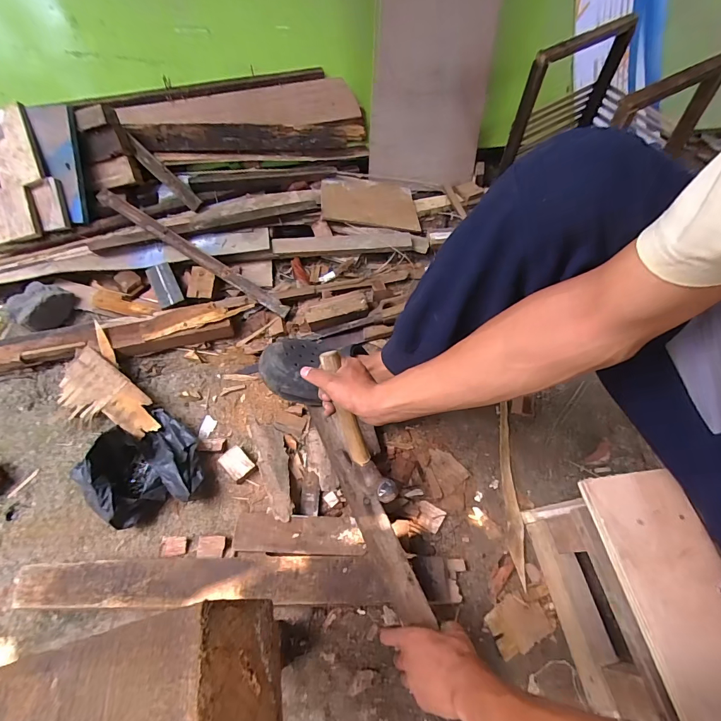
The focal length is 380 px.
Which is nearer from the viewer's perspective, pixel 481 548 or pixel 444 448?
pixel 481 548

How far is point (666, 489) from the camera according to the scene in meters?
0.438

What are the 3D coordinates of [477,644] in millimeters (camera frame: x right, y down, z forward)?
(173, 419, 557)

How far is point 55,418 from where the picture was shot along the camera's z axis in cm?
71.1

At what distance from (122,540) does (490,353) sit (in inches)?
25.28

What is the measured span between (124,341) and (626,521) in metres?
0.889

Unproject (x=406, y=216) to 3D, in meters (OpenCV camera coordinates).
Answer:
(0.127, -0.397, 1.045)

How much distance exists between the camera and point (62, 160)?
2.770 ft

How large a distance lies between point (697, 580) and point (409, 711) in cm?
39.9

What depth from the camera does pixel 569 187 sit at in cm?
31.5

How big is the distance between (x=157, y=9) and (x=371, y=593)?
137.7 centimetres

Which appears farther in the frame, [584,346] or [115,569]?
[115,569]

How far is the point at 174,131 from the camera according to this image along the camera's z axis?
0.932m

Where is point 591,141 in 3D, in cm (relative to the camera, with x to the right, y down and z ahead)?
(18.6, -17.6, 30.4)

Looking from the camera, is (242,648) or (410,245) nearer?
(242,648)

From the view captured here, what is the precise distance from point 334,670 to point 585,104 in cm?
146.9

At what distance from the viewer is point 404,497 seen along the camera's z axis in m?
0.676

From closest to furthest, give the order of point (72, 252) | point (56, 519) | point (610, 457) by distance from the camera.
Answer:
point (56, 519), point (610, 457), point (72, 252)

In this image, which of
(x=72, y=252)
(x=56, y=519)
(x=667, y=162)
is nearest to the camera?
(x=667, y=162)

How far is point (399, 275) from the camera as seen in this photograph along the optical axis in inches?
36.82

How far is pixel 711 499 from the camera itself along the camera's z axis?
1.163 feet

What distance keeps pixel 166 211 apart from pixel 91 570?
2.565 ft

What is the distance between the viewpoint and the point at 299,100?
3.195 ft
